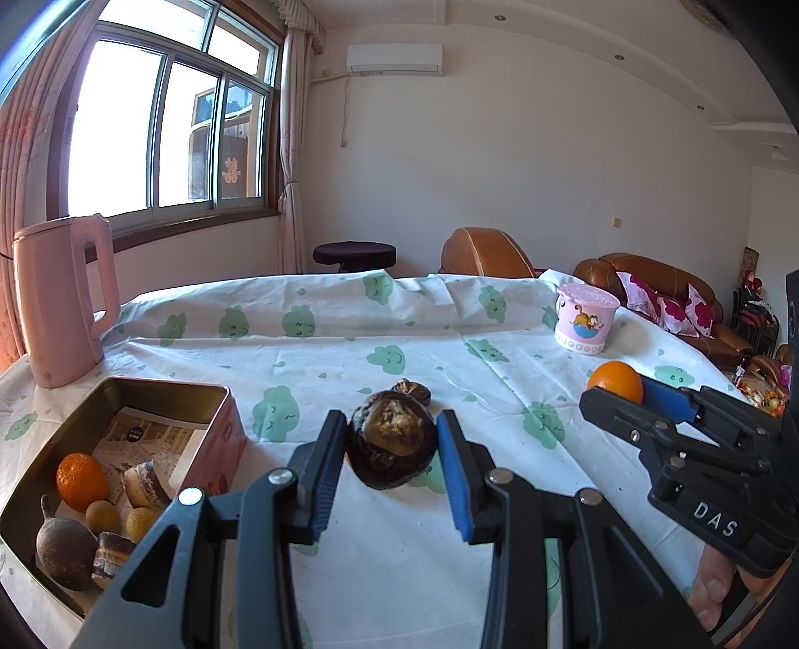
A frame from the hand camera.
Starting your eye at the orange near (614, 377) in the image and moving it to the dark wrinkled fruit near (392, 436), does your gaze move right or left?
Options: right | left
left
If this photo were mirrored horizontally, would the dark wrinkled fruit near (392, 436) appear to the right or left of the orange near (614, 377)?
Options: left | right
right
